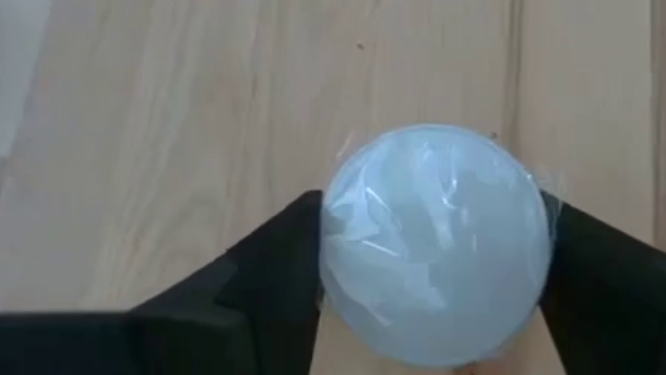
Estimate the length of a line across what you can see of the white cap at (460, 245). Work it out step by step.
Actual size ≈ 4.4 cm
Edges: (320, 245), (552, 245)
Size in pixels = 552 - 320 = 232 px
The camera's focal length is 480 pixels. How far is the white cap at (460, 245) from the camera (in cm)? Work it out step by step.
Depth = focal length · actual size / size in pixels = 480 · 4.4 / 232 = 9.1 cm
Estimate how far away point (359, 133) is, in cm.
17.0
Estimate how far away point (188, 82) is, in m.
0.18
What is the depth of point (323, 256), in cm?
9.1
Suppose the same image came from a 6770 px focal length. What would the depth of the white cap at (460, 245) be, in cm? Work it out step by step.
Depth = focal length · actual size / size in pixels = 6770 · 4.4 / 232 = 128.4 cm
